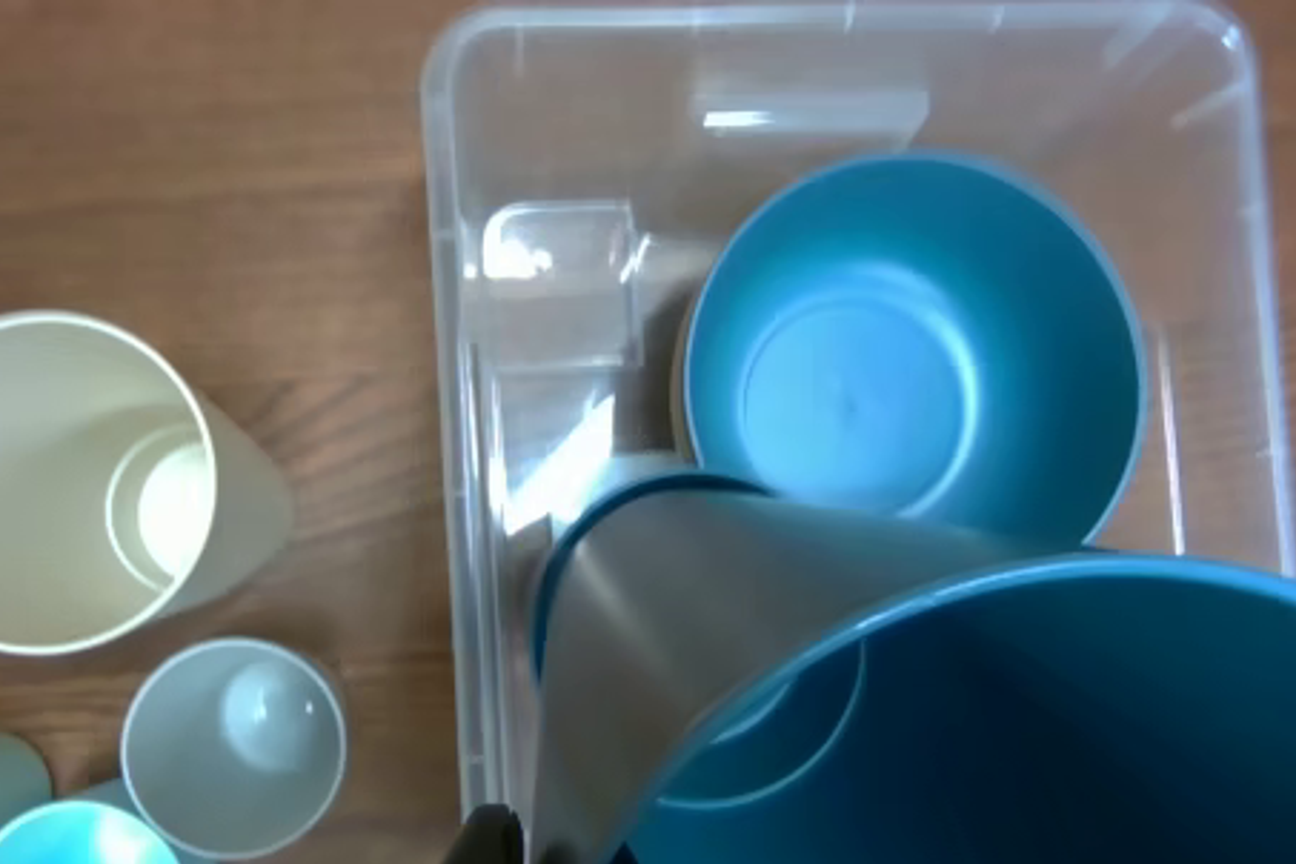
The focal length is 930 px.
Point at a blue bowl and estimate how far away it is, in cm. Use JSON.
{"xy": [911, 376], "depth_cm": 39.0}
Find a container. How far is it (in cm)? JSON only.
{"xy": [625, 118], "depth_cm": 34.7}
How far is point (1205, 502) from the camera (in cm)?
32.9
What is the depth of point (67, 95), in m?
0.41
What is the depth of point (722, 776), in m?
0.18
